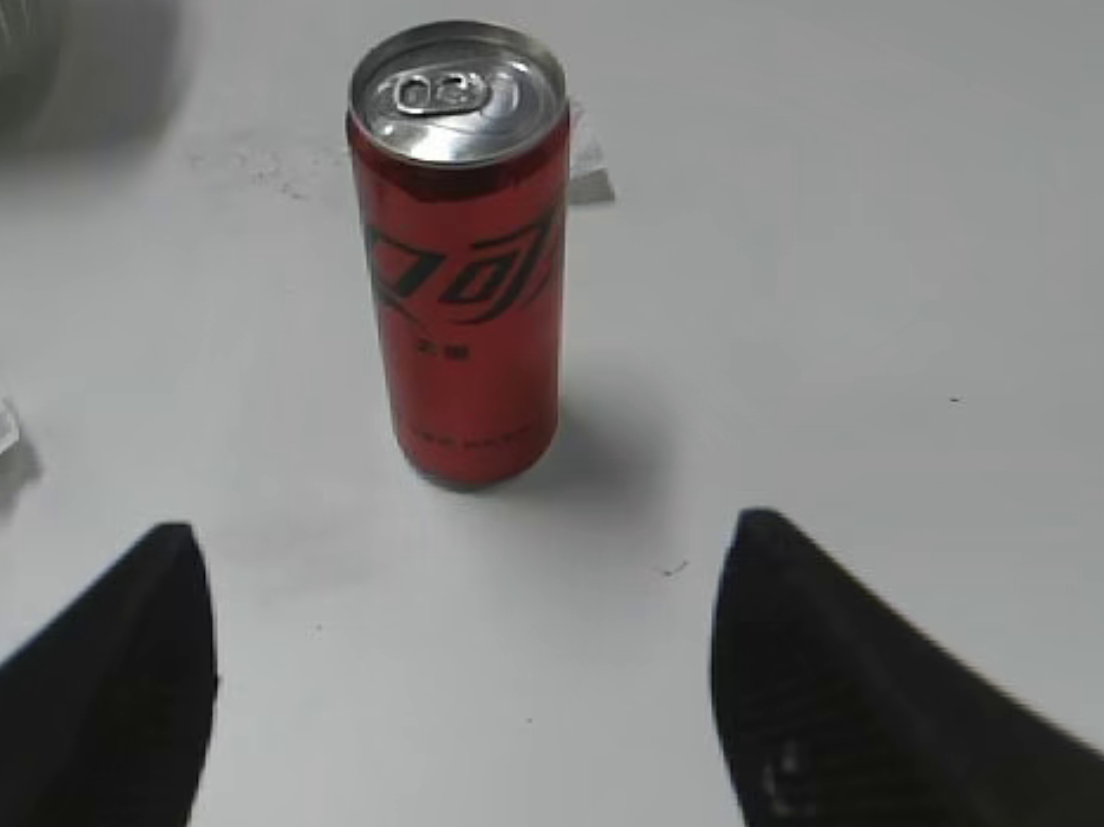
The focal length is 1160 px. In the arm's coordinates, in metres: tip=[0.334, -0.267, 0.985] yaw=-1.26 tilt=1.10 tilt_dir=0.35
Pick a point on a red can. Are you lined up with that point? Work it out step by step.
Red can: at (457, 105)
Spot straight below the gripper: below the image
Offset right in the image ≈ -0.005 m
Offset up in the image ≈ 0.170 m
Image right, in the arm's axes = (cos(yaw), sin(yaw)) = (cos(-1.26), sin(-1.26)) = (0.306, -0.952)
Image up, in the arm's axes = (-sin(yaw), cos(yaw)) = (0.952, 0.306)
Move = offset right × image right + offset up × image up = -0.005 × (0.306, -0.952) + 0.170 × (0.952, 0.306) = (0.160, 0.057) m
Target = tip + move = (0.334, -0.267) + (0.160, 0.057) = (0.494, -0.210) m
Length of the move = √(0.160² + 0.057²) = 0.170 m
Lined up (within 0.02 m)? 0.170 ≥ 0.02, so no
